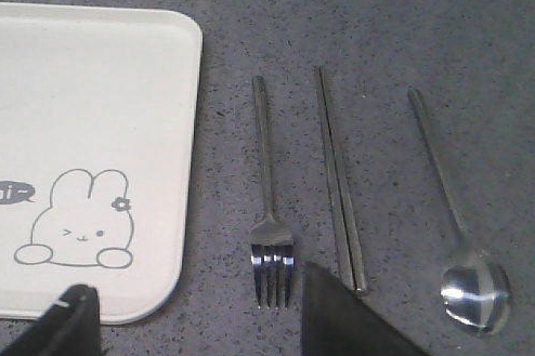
On a round trip from its current spot to the fork at x=270, y=235 and back, does the gripper's outbound leg head left in the camera view?
Answer: no
If the fork at x=270, y=235 is to end up where the spoon at x=474, y=286 is now, must it go right or left in the camera view?
Answer: right
With x growing to the right, is centre_x minus the tray at x=43, y=186's x greater than zero?
Answer: yes
If grasping right here misses the spoon at x=474, y=286, was the gripper too far to the right or left in the camera view?
Answer: left
